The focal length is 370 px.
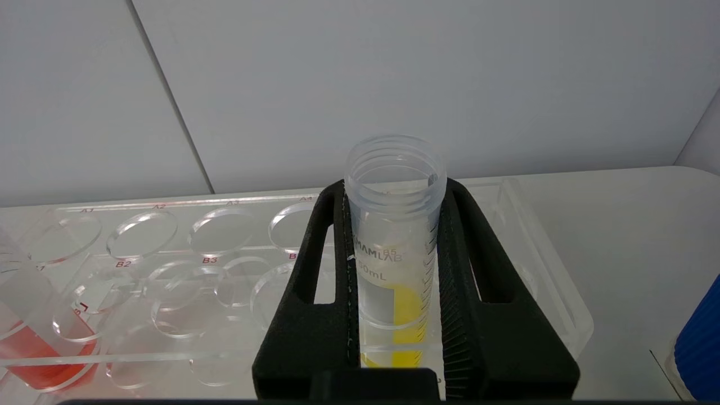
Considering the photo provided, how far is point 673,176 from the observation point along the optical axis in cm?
28.0

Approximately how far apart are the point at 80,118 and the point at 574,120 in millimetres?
372

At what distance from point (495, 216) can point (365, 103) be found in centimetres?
12.4

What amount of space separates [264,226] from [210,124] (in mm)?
90

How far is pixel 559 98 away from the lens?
26.8cm

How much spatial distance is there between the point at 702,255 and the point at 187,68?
0.350m

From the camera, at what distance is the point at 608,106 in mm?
274

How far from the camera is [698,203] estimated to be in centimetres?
25.6

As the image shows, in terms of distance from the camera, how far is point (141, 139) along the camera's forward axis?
282 millimetres

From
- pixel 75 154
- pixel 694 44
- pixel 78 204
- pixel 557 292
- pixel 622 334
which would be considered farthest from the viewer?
pixel 78 204

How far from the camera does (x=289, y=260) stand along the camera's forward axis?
23.3 centimetres

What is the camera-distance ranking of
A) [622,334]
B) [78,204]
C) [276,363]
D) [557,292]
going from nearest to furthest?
[276,363], [622,334], [557,292], [78,204]

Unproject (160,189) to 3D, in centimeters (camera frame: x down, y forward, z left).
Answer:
(-1.5, 31.4, 17.4)

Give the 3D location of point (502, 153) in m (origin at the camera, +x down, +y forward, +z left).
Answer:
(-0.044, 0.298, -0.114)

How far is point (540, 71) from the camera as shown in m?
0.256

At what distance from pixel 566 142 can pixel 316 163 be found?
202mm

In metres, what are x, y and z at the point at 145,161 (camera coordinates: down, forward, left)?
(-0.037, 0.295, 0.176)

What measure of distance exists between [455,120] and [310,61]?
0.115 metres

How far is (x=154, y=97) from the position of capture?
26.0 cm

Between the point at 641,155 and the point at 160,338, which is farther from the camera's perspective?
the point at 641,155

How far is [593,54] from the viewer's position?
0.816 feet

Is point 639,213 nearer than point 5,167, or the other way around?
point 639,213

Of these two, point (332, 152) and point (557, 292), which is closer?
point (557, 292)
